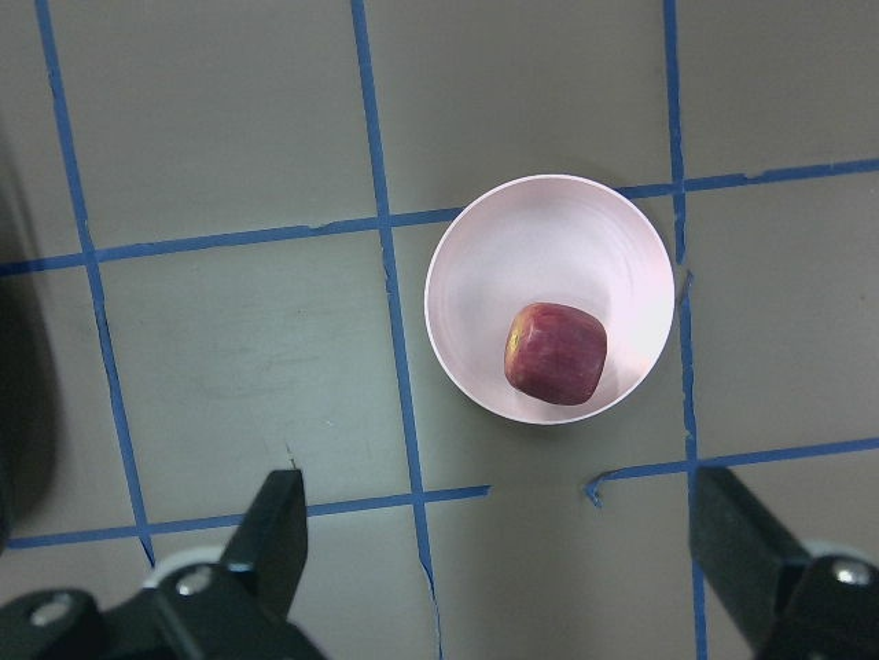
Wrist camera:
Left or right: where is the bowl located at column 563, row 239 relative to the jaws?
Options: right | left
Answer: right
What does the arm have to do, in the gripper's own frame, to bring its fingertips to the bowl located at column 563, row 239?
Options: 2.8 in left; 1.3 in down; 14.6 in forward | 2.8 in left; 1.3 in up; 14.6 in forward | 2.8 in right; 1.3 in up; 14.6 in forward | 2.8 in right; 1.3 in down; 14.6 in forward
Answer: 2.8 in right; 1.3 in up; 14.6 in forward
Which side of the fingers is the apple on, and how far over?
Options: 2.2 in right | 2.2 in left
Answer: 2.2 in right
